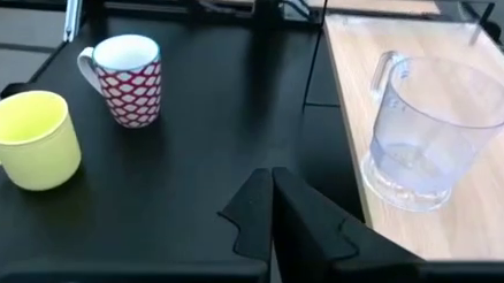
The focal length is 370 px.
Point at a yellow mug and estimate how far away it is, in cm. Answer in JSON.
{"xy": [25, 127], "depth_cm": 43.5}
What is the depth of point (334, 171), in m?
0.480
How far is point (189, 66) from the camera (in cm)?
65.1
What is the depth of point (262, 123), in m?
0.544
